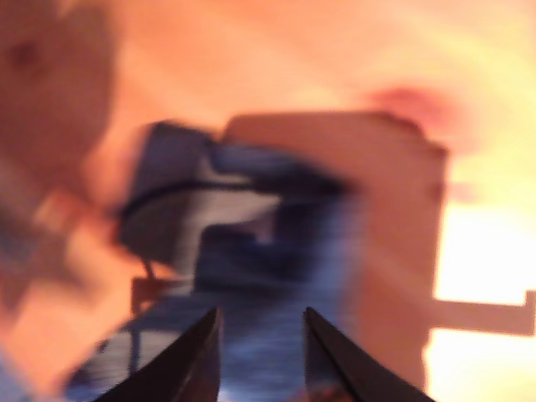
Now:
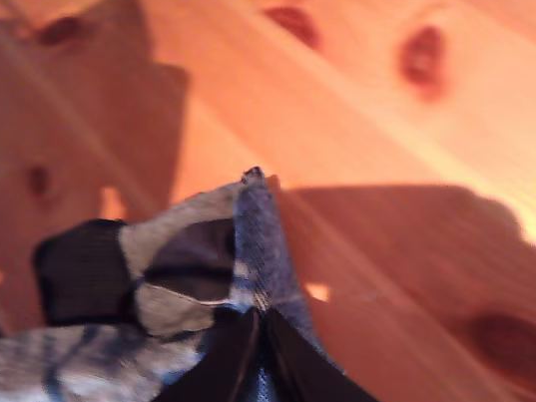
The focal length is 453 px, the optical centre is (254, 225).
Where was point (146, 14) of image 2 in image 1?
out of view
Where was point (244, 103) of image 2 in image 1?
out of view
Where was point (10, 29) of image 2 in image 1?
out of view
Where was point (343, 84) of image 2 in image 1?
out of view
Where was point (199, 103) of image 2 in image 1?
out of view
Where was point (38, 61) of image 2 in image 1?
out of view
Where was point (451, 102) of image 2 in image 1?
out of view
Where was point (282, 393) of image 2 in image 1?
on the gripper
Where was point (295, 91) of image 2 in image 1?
out of view
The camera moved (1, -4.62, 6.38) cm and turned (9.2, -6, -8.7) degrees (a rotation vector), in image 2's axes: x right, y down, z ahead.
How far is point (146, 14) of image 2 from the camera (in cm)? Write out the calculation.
Same point in image 1: out of view, so can't triangulate
Depth by eye ≈ 23.0 cm
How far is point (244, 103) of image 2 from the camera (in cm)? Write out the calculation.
Same point in image 1: out of view, so can't triangulate
Depth by eye ≈ 19.8 cm
